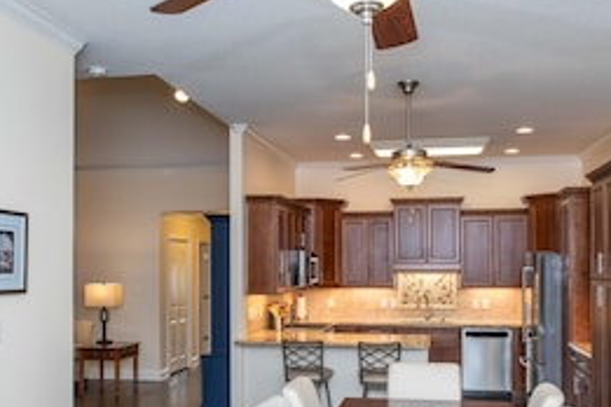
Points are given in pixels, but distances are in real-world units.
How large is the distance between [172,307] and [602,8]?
23.4 ft

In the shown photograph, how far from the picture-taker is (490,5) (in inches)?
147

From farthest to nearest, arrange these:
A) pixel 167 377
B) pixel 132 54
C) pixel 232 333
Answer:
pixel 167 377 > pixel 232 333 > pixel 132 54

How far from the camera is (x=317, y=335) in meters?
7.17

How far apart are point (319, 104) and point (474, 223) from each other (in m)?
3.42

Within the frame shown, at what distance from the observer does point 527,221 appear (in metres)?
8.27

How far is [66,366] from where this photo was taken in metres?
3.96

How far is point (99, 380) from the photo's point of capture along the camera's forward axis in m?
8.99

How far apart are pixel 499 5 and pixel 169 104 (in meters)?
5.68

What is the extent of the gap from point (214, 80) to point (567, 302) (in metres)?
3.69

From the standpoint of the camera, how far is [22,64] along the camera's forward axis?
3665 millimetres

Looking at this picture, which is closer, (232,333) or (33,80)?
(33,80)

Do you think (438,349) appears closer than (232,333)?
No

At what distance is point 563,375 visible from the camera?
6642mm

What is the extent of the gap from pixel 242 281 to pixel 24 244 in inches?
123

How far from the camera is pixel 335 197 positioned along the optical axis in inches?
347

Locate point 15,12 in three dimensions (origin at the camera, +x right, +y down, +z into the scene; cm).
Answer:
(-142, -91, 358)

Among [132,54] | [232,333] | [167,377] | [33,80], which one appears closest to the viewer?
[33,80]

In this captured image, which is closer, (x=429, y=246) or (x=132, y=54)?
(x=132, y=54)

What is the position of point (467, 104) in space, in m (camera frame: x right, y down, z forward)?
(1.29, -0.77, 5.84)

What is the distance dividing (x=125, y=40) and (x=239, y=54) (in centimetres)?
71

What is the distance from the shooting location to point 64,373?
3917mm

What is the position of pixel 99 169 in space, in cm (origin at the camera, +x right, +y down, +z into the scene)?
(-271, -40, 934)
